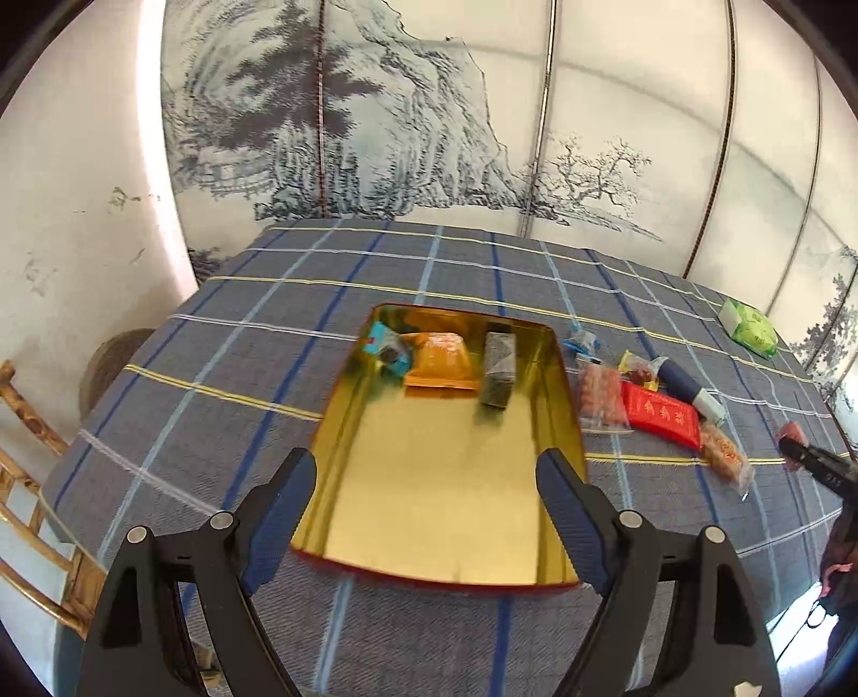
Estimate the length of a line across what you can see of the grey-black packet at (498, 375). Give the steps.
Actual size ≈ 7.3 cm
Opposite edges: (494, 410), (503, 332)
Size in the image = √((503 - 494)² + (410 - 332)²) = 79 px
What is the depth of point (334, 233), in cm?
58.3
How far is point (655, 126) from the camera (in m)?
0.478
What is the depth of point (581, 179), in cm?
62.7
